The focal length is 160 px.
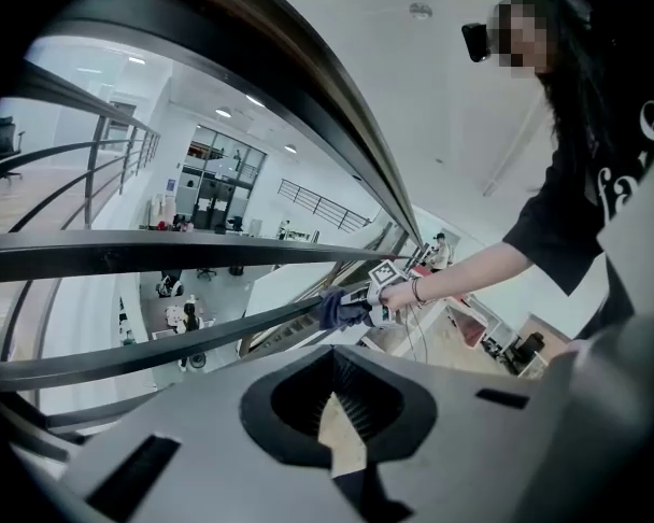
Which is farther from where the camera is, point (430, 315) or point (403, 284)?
point (430, 315)

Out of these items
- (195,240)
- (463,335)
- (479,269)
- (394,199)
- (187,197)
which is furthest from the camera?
(187,197)

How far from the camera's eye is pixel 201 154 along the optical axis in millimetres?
5111

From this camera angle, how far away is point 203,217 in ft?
21.288

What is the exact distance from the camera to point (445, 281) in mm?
298

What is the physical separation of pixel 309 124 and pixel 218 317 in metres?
4.722

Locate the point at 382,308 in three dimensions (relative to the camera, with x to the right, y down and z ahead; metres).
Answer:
(0.139, 0.118, 0.385)

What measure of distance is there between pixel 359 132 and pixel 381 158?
0.091m

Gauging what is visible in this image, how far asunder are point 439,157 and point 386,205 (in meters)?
4.453

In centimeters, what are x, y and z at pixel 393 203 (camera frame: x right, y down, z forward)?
(20.5, -18.0, 46.8)

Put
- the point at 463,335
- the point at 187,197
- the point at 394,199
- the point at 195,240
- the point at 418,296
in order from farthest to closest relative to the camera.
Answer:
the point at 187,197 > the point at 463,335 > the point at 394,199 > the point at 418,296 > the point at 195,240

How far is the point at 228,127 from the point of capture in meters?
4.885

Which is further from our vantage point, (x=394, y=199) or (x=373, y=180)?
(x=394, y=199)

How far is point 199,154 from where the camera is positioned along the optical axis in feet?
16.584

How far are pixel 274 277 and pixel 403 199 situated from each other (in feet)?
8.246

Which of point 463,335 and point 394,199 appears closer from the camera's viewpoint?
point 394,199

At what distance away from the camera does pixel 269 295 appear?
2.831m

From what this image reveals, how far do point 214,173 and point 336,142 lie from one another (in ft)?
27.958

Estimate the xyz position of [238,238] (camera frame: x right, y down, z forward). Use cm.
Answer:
(-11.6, -3.1, 19.8)

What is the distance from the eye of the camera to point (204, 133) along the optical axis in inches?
186.12

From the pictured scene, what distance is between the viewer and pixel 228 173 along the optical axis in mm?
6386

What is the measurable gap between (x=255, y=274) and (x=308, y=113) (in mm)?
6647

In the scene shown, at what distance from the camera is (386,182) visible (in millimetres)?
343
